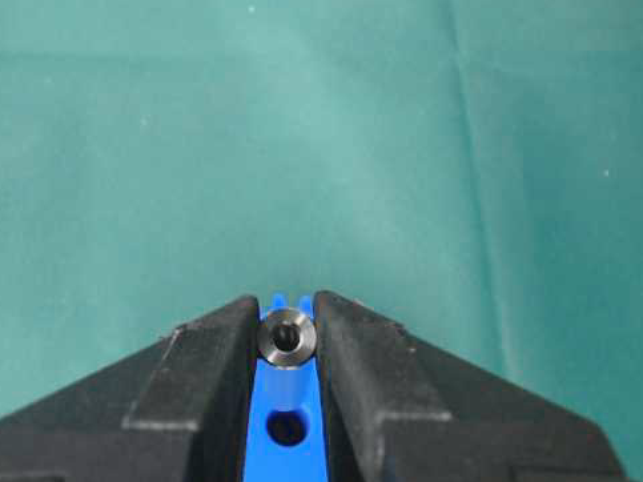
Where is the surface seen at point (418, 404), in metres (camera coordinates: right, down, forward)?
(0.011, 0.018, 0.098)

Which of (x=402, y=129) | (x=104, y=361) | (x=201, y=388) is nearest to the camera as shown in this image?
(x=201, y=388)

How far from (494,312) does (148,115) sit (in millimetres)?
148

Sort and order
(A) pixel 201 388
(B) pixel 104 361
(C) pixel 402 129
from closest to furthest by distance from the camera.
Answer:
(A) pixel 201 388 < (B) pixel 104 361 < (C) pixel 402 129

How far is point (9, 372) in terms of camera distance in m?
0.29

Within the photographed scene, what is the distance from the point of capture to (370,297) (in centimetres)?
31.3

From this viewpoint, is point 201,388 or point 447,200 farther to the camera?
point 447,200

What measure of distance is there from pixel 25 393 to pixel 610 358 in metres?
0.21

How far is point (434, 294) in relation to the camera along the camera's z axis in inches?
12.41

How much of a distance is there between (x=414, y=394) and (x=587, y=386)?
22.8 centimetres

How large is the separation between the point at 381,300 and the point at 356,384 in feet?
0.67

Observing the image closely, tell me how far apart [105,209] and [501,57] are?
16.7 cm

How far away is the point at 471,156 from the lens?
0.34m

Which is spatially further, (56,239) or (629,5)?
(629,5)

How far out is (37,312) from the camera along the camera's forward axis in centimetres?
29.7

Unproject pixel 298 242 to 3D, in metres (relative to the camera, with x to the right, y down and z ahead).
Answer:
(-0.008, 0.001, 0.317)

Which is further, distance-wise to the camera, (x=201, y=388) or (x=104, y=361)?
(x=104, y=361)

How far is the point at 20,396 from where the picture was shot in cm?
28.7

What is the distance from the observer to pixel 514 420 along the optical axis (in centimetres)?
9.2

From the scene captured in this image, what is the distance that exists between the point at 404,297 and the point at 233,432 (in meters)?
0.20

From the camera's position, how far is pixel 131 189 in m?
0.32

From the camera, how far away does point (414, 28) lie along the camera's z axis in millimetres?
353

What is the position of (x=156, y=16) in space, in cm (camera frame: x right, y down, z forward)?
(-6.5, -8.8, 34.2)
